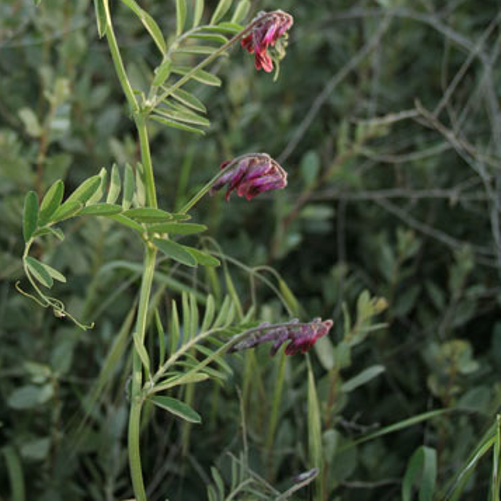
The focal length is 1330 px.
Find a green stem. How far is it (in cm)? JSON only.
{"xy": [118, 58], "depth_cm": 45.0}
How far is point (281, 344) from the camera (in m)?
0.455
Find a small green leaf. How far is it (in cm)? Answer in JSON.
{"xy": [139, 14], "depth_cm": 44.8}
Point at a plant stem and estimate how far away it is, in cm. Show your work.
Location: (141, 317)
Edges: (135, 497), (143, 115)
Apparent size = √((143 - 135)² + (497 - 115)²) = 382 px
Actual size ≈ 13.0 cm
Depth = focal length × actual size / apparent size = 1330 × 13.0 / 382 = 45.3 cm
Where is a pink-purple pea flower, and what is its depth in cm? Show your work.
Location: (285, 334)
Edges: (228, 350), (331, 326)
Apparent size = √((331 - 228)² + (350 - 326)²) = 106 px
Actual size ≈ 3.6 cm
Depth = focal length × actual size / apparent size = 1330 × 3.6 / 106 = 45.2 cm
